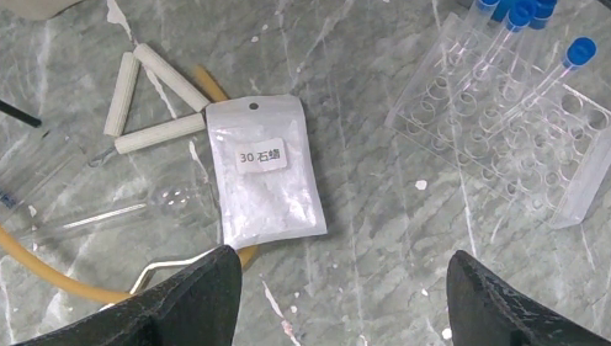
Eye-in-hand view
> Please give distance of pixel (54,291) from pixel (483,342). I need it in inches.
11.6 in
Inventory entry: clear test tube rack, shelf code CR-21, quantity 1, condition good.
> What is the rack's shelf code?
The rack's shelf code is CR-21.
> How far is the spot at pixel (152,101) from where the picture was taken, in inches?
13.9 in
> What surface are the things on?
A grey marble-patterned surface
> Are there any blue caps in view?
Yes, there are blue caps on the clear tubes.
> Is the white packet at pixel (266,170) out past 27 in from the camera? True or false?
false
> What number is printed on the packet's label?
The label is marked with the number 30.
